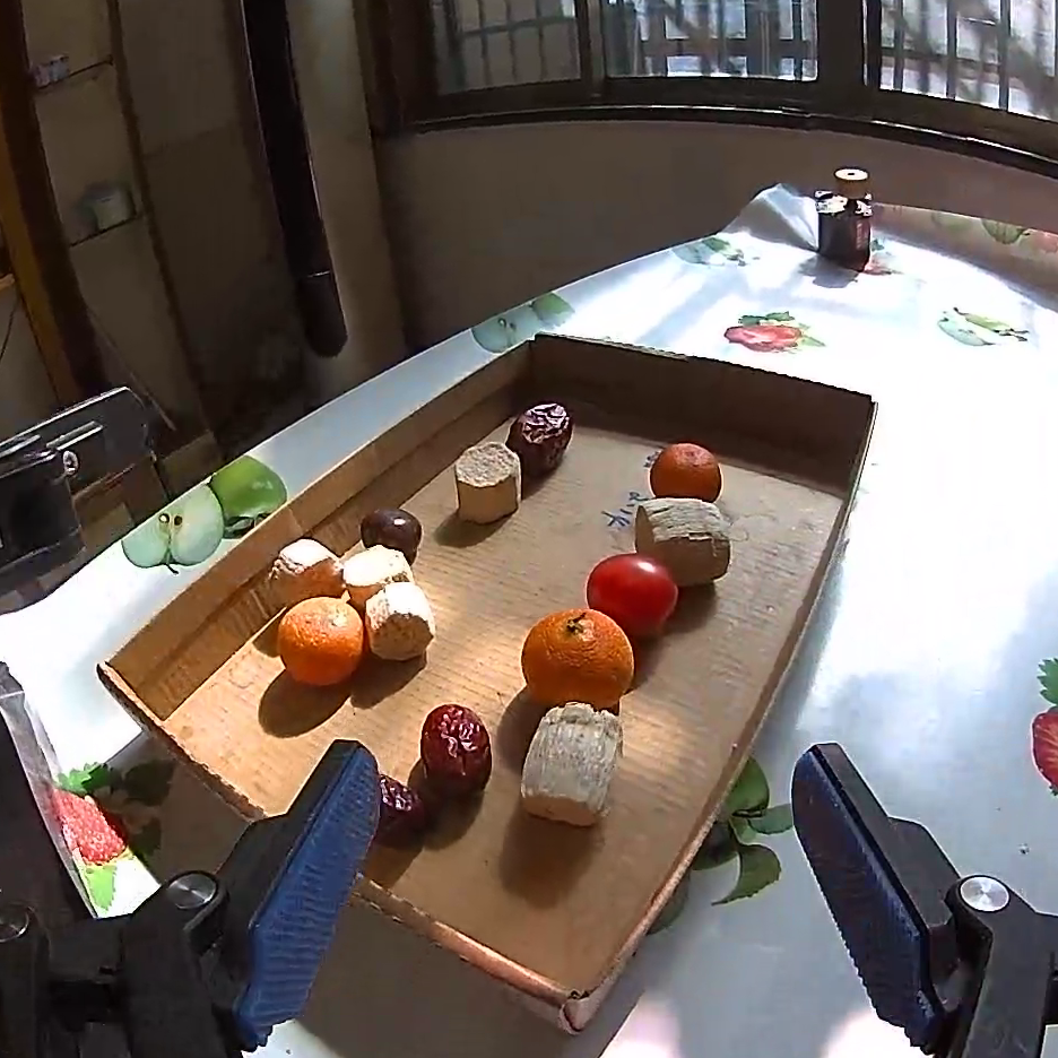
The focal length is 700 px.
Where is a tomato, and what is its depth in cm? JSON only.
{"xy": [631, 591], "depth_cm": 22.6}
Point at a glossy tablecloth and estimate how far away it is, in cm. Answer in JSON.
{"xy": [990, 577], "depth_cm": 25.4}
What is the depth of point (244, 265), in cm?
163.1
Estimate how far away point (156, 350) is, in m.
1.588
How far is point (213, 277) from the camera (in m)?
1.592
